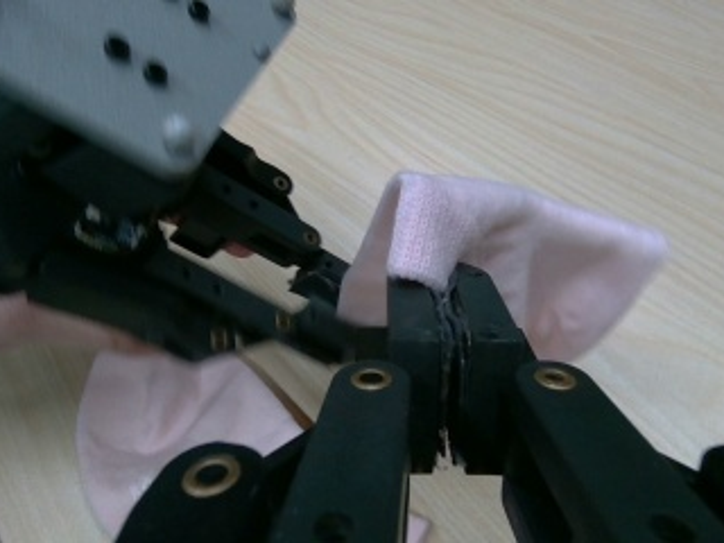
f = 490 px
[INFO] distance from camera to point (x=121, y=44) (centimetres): 9.6
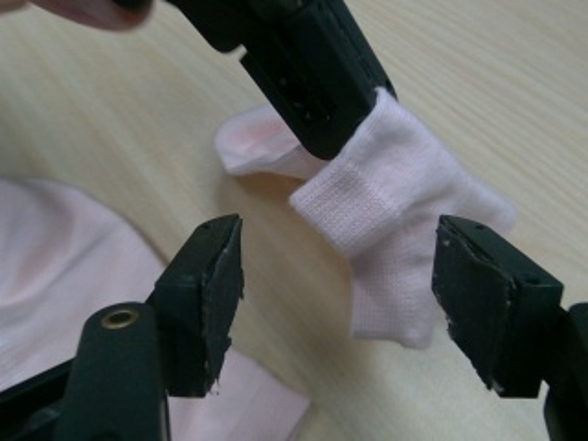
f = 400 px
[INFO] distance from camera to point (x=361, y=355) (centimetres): 15.5
